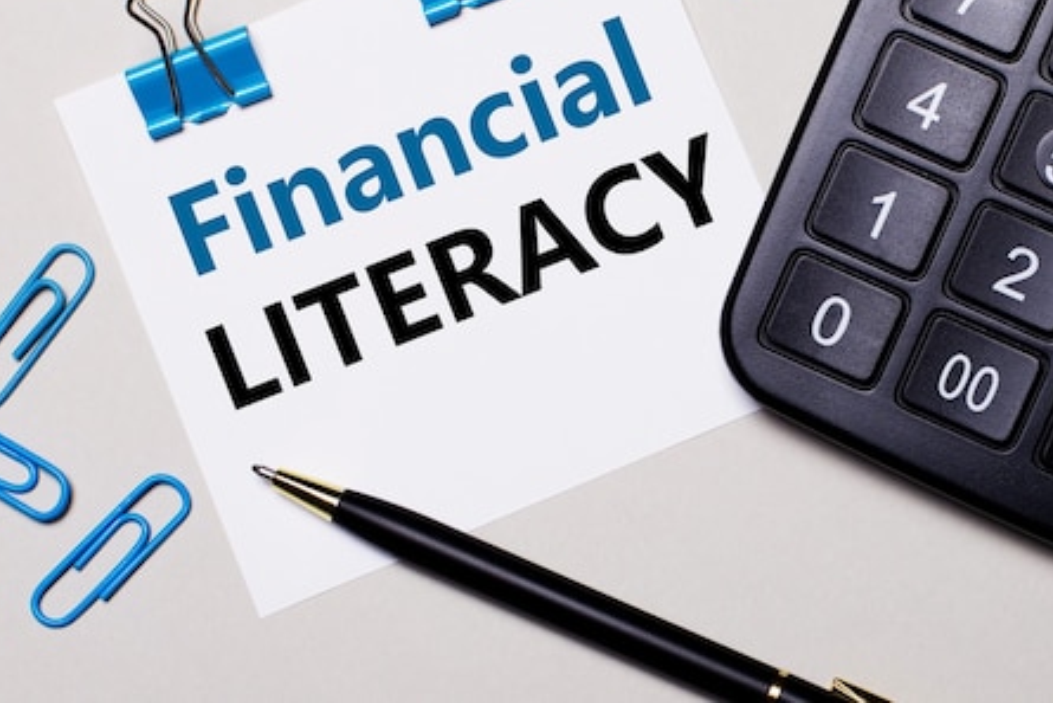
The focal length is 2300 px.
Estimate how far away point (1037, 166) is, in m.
0.363
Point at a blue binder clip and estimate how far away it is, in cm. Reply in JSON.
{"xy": [192, 65], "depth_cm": 38.9}
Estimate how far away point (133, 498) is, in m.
0.391
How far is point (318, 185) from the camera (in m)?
0.390
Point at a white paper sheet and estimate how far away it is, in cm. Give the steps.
Location: (521, 192)
Endpoints: (188, 420), (706, 65)
Apparent span = √((706 - 188)² + (420 - 65)²) = 628 px
Physical span ≈ 10.6 cm
Depth = focal length · physical span / apparent span = 2300 · 10.6 / 628 = 38.8 cm
